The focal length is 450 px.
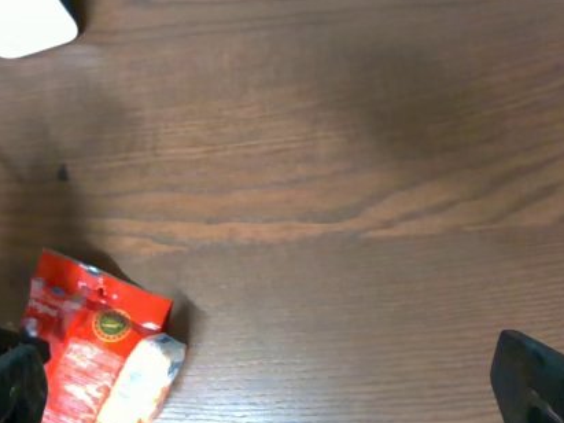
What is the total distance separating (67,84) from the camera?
40.7 centimetres

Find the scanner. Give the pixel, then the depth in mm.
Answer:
[8,8], 364 mm

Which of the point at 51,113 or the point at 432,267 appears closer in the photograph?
the point at 432,267

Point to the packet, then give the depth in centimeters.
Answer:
(84,334), 32.7 centimeters

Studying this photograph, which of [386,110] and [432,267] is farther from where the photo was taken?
[386,110]

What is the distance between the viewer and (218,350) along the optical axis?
0.345 metres

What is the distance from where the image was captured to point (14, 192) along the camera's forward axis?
0.390 metres

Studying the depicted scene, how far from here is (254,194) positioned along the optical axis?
1.208 ft

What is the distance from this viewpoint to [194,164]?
1.242 feet

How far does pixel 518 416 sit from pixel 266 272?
0.271 metres

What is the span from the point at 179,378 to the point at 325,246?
0.155 metres

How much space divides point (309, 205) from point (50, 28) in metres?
0.283

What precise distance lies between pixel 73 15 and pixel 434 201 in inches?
14.16

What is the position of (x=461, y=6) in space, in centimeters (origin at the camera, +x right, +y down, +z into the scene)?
(15.1, -17.3, 38.4)

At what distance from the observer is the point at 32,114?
0.405 m

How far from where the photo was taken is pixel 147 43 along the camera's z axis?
40.7 cm

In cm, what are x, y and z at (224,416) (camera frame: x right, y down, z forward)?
(-4.4, 15.6, 33.5)

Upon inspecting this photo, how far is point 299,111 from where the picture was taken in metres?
0.378

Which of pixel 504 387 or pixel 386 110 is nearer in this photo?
pixel 504 387
